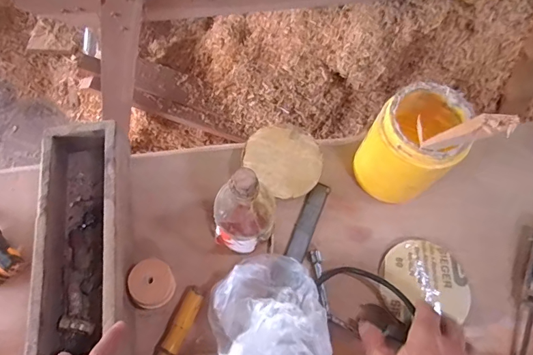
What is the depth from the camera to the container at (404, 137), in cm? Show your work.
Edges: (357, 184), (463, 95)
True size parallel to the image plane ≈ 16.3 cm
Size in the image = √((463 − 357)² + (184 − 95)²) = 138 px
Focal length ≈ 400 px
Distance from the camera = focal length × true size ÷ size in the image = 400 × 16.3 ÷ 138 = 47.2 cm
